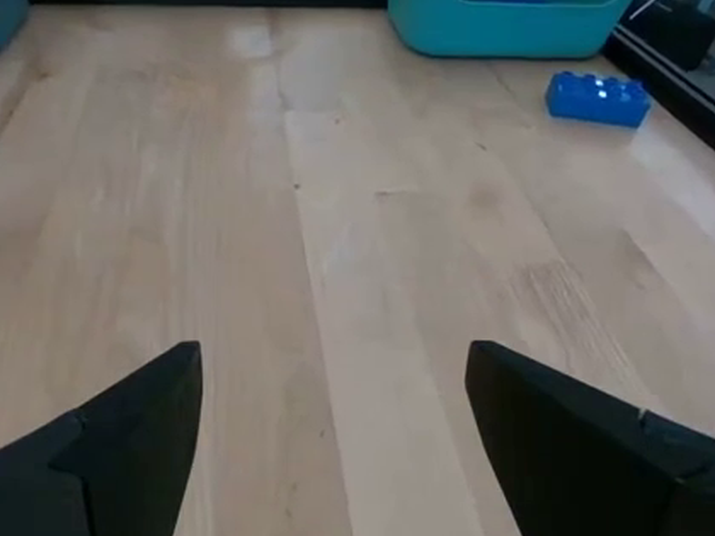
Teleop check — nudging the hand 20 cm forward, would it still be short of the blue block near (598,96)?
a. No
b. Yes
b
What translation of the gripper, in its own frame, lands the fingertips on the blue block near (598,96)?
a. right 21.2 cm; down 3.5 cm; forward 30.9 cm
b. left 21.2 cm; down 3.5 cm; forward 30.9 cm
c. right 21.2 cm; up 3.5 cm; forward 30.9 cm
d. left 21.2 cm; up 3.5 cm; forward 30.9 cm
c
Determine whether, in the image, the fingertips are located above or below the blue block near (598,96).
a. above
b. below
b
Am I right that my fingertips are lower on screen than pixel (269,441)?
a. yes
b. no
b
